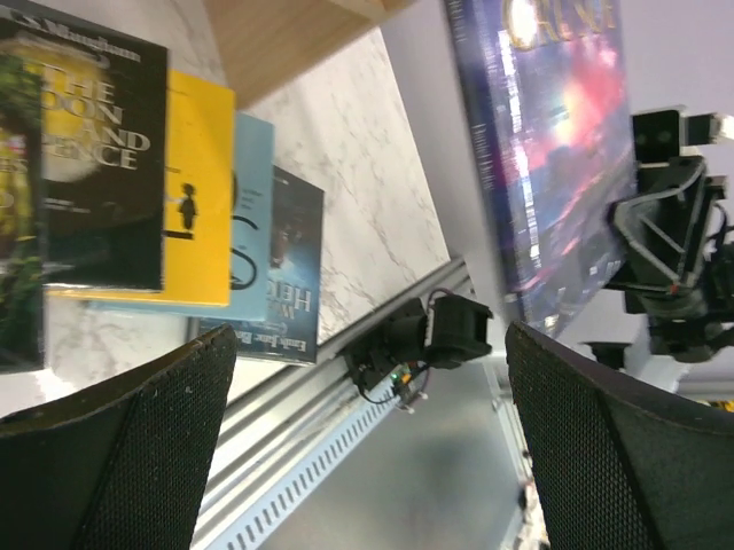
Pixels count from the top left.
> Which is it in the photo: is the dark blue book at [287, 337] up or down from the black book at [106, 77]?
down
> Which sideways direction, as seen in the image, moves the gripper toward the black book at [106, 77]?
left
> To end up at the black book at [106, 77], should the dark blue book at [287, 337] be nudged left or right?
left
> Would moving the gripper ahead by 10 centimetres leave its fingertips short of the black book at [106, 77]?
yes
